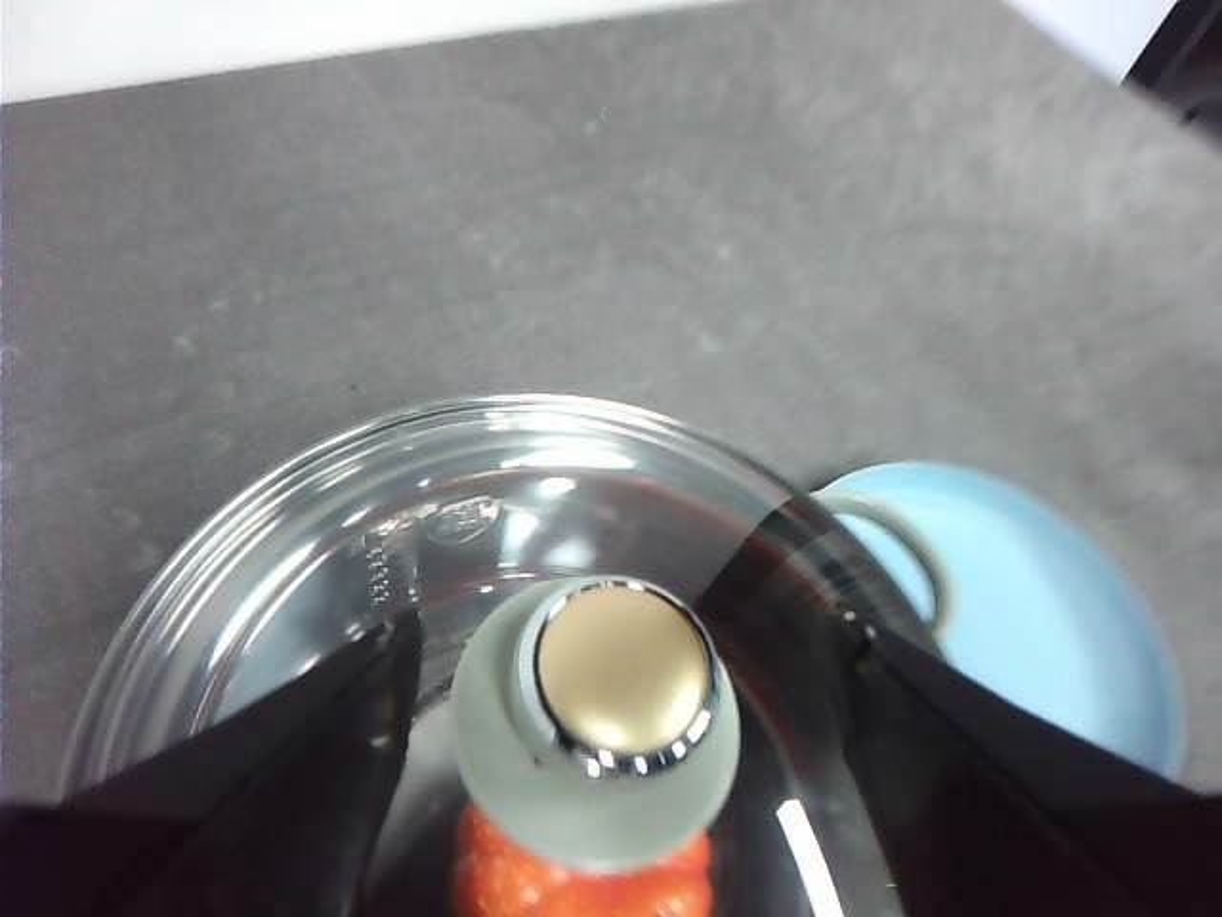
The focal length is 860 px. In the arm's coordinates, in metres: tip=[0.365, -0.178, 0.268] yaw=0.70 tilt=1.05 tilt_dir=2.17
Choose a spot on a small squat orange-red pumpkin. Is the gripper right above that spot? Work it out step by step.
Small squat orange-red pumpkin: pixel (503, 879)
Where the gripper would land: (575, 781)
Error right in the picture ≈ -0.012 m
Error up in the picture ≈ -0.006 m
Picture right, in the arm's axes = (cos(yaw), sin(yaw)) = (cos(0.70), sin(0.70)) = (0.765, 0.644)
Picture up, in the arm's axes = (-sin(yaw), cos(yaw)) = (-0.644, 0.765)
Move = error right · picture right + error up · picture up = -0.012 · (0.765, 0.644) + (-0.006) · (-0.644, 0.765) = (-0.005, -0.012) m
New position = tip + move = (0.365, -0.178) + (-0.005, -0.012) = (0.360, -0.190) m
Distance to move = √((-0.005)² + (-0.012)²) = 0.013 m
Lined up (within 0.02 m)? 0.013 < 0.02, so yes
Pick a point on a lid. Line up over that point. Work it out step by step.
Lid: pixel (646, 591)
Where the gripper would land: (575, 781)
Error right in the picture ≈ 0.014 m
Error up in the picture ≈ 0.042 m
Picture right, in the arm's axes = (cos(yaw), sin(yaw)) = (cos(0.70), sin(0.70)) = (0.765, 0.644)
Picture up, in the arm's axes = (-sin(yaw), cos(yaw)) = (-0.644, 0.765)
Move = error right · picture right + error up · picture up = 0.014 · (0.765, 0.644) + 0.042 · (-0.644, 0.765) = (-0.016, 0.041) m
New position = tip + move = (0.365, -0.178) + (-0.016, 0.041) = (0.349, -0.137) m
Distance to move = √((-0.016)² + 0.041²) = 0.044 m
Lined up already (within 0.02 m)? 0.044 ≥ 0.02, so no
